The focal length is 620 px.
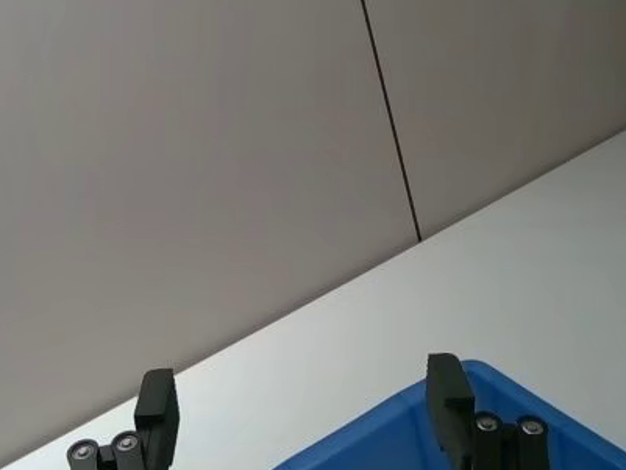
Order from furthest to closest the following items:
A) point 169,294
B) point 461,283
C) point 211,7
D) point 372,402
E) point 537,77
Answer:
point 537,77, point 461,283, point 169,294, point 211,7, point 372,402

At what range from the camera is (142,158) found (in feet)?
1.66

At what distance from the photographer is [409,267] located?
2.081 feet

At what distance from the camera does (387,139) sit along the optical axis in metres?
0.63

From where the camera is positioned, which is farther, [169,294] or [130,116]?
[169,294]

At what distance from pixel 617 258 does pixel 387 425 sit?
319 millimetres

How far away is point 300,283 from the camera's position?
0.61 m

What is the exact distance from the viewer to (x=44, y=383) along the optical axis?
1.646ft

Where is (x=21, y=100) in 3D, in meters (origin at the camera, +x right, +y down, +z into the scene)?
(-0.223, -0.102, 0.447)

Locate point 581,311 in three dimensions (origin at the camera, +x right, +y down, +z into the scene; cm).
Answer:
(20.7, 5.8, 49.9)

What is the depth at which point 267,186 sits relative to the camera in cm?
56.9

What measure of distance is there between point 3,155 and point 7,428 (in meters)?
0.22

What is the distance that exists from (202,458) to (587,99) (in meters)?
0.60

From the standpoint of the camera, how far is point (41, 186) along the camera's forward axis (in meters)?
0.47

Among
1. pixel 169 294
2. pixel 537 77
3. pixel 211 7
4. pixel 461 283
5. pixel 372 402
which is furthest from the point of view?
pixel 537 77

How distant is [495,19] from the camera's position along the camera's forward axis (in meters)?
0.66

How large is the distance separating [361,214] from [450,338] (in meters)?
0.17

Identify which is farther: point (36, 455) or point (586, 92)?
point (586, 92)

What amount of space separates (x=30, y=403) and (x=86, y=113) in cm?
24.1

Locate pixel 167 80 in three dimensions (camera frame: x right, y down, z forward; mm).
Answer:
(-121, -129, 499)

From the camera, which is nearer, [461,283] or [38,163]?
[38,163]

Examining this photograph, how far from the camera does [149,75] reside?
491 mm

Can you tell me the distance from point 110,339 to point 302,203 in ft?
0.70
